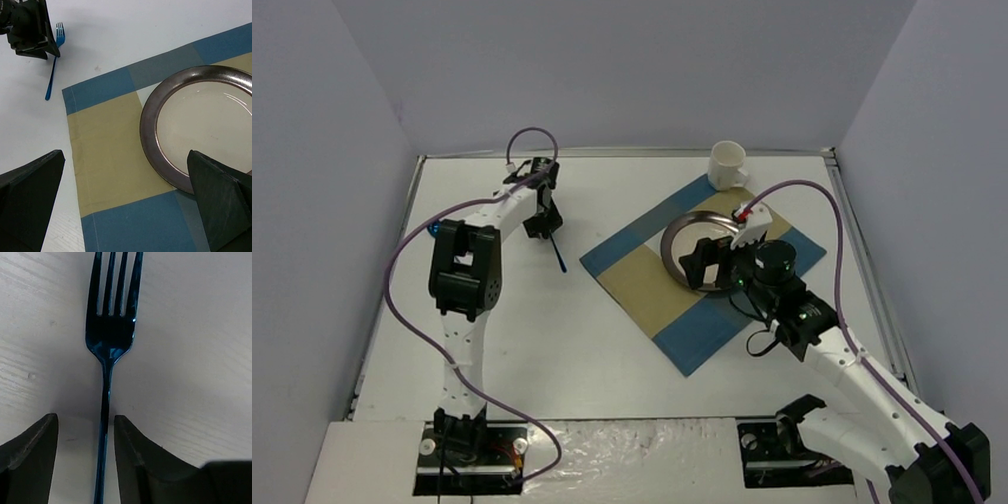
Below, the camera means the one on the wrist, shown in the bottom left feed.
Give me the range from the camera to the surface at <49, 486>.
Answer: around 12.1 centimeters
Tell me whether the blue fork at <112, 335> is closer to the camera than the surface at <189, 434>. (yes/no)
Answer: yes
Taking the surface at <65, 293> as the closer one, how much farther is the surface at <156, 385>?
Answer: around 2.2 centimeters
Let me check the distance from the blue fork at <112, 335> to the surface at <110, 450>.
Answer: around 6.8 centimeters
How far is the surface at <251, 387> from the surface at <189, 434>?
Answer: around 4.2 centimeters
So which is further, the surface at <110, 450> or the surface at <31, 257>?
Answer: the surface at <110, 450>
Tell me the distance from the viewpoint to the surface at <251, 387>.
Answer: around 15.6 centimeters
